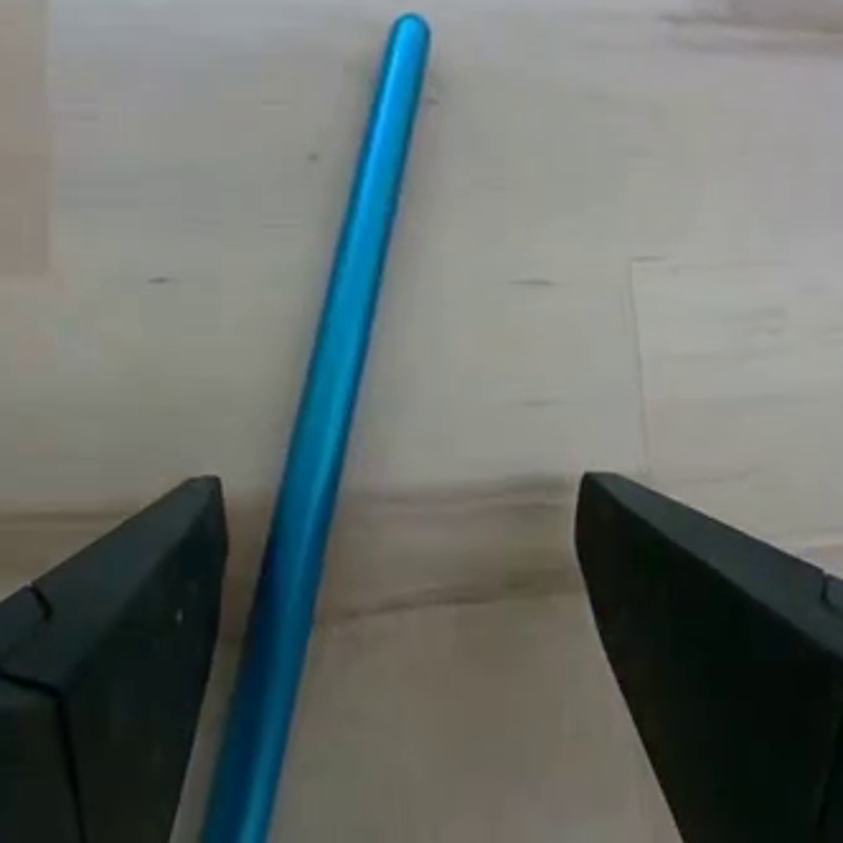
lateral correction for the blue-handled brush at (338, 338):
Left 1.1 centimeters
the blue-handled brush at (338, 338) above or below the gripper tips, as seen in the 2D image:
Above
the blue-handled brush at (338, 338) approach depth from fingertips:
1.4 centimeters
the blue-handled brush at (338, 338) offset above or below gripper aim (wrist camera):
Up 2.2 centimeters
